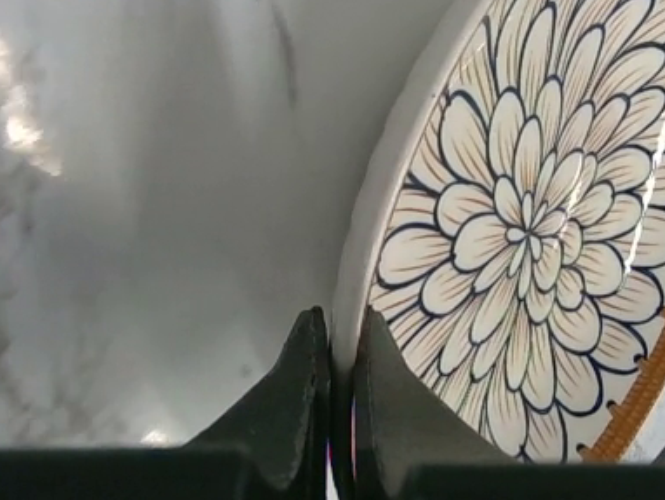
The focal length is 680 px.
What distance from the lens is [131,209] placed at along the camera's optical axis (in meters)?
0.128

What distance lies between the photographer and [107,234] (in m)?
0.126

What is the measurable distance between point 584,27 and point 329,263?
0.317ft

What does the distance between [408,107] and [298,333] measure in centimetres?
4.5

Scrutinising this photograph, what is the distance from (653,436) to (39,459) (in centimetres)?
41.2

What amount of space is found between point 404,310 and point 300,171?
0.147ft

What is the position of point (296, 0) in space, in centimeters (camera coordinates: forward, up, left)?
(13.8, 5.1, 0.7)

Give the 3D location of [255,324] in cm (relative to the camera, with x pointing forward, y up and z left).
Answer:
(15.7, -1.7, 1.8)

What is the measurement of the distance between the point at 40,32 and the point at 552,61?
0.425 feet

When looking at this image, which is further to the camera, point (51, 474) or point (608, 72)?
point (608, 72)

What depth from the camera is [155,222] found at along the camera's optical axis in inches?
5.21

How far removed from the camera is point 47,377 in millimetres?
127

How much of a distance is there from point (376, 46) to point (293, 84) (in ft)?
0.082

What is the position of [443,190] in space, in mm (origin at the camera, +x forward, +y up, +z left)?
(166, 14, -27)

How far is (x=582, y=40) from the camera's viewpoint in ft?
0.613

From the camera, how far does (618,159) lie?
0.230 m

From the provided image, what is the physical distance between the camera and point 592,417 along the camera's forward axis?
24.6 centimetres

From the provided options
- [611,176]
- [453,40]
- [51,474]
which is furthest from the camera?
[611,176]

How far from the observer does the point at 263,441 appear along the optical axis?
79 mm

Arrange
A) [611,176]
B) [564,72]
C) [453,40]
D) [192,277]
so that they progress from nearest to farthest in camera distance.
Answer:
[453,40], [192,277], [564,72], [611,176]

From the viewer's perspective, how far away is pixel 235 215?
0.473 feet

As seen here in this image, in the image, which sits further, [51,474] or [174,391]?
[174,391]

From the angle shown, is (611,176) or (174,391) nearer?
(174,391)
